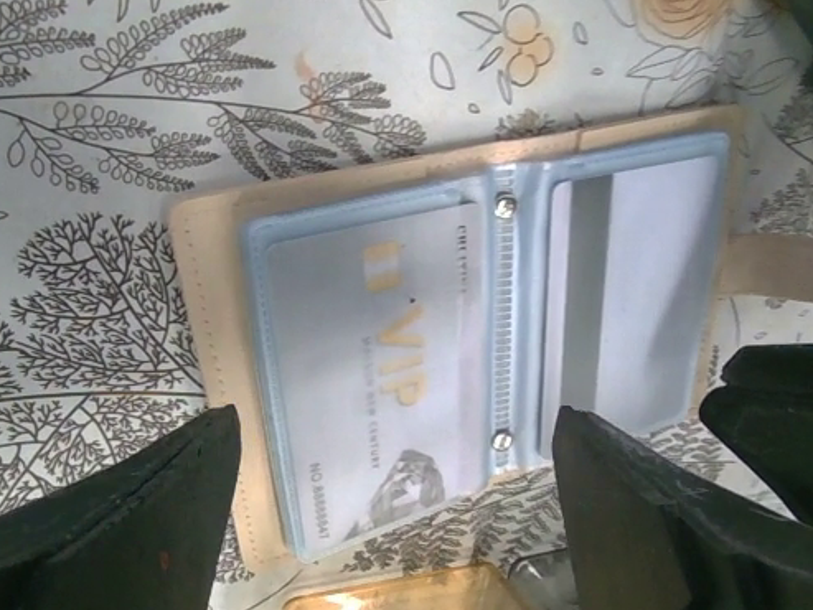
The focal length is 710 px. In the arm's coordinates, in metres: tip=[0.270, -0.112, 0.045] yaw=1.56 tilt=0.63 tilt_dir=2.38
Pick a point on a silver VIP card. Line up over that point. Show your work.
Silver VIP card: at (370, 317)
Going straight down, the gripper lands at: (354, 375)
Gap right in the picture: about 0.005 m
Gap up in the picture: about 0.014 m
Picture right, in the arm's axes = (cos(yaw), sin(yaw)) = (cos(1.56), sin(1.56)) = (0.011, 1.000)
Picture up, in the arm's axes = (-sin(yaw), cos(yaw)) = (-1.000, 0.011)
Move = gap right * picture right + gap up * picture up = 0.005 * (0.011, 1.000) + 0.014 * (-1.000, 0.011) = (-0.014, 0.005) m
New position = tip + move = (0.270, -0.112) + (-0.014, 0.005) = (0.256, -0.107) m
Length of the move = sqrt((-0.014)^2 + 0.005^2) = 0.015 m
Lined up to begin with (within 0.02 m)? 0.015 < 0.02, so yes
